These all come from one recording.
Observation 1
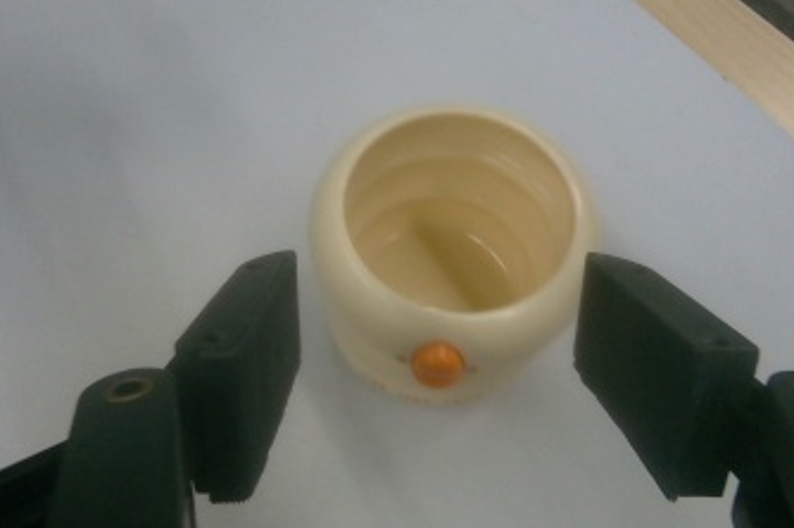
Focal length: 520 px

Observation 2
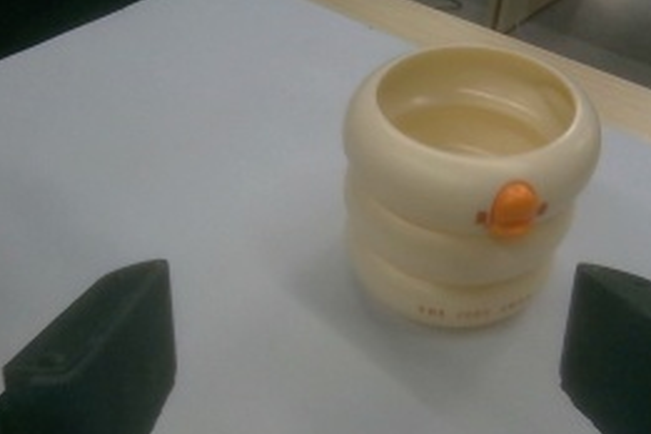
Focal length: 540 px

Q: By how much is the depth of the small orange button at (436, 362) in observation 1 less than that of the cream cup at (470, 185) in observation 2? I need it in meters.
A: 0.03 m
